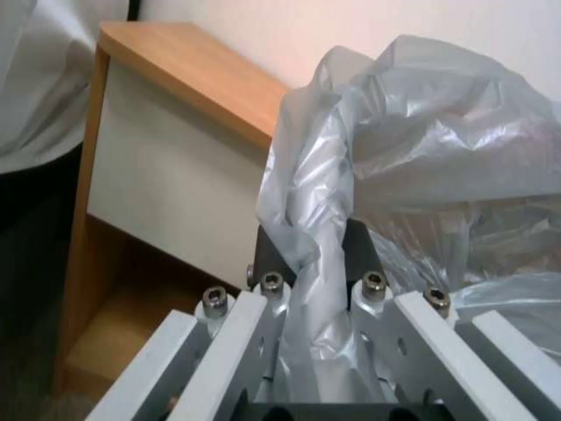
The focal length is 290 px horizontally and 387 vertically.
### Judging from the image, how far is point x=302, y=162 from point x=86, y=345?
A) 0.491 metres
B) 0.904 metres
A

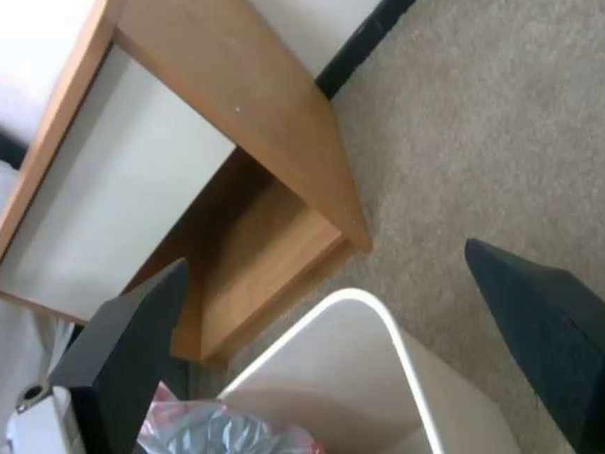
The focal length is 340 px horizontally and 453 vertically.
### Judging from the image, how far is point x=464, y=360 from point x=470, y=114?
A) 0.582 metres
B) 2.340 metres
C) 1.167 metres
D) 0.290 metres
D

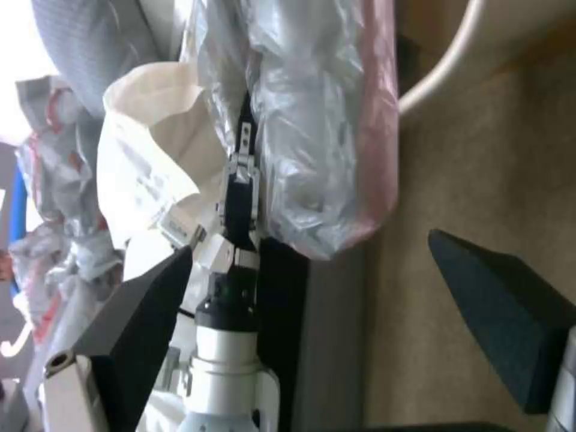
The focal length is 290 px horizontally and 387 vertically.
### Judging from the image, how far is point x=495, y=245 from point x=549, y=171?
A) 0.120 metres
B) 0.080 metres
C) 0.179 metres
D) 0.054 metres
A

